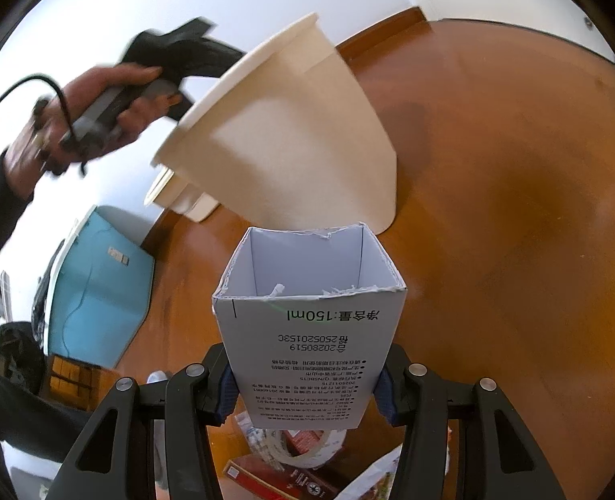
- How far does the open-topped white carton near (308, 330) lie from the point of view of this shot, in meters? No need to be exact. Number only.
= 0.07
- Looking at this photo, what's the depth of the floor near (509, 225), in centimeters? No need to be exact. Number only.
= 20
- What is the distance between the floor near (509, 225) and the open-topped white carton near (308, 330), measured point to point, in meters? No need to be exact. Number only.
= 0.26
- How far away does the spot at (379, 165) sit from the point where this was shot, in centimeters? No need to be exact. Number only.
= 27
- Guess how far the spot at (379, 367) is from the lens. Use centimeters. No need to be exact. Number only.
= 8
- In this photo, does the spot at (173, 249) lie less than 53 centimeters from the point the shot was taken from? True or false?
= False
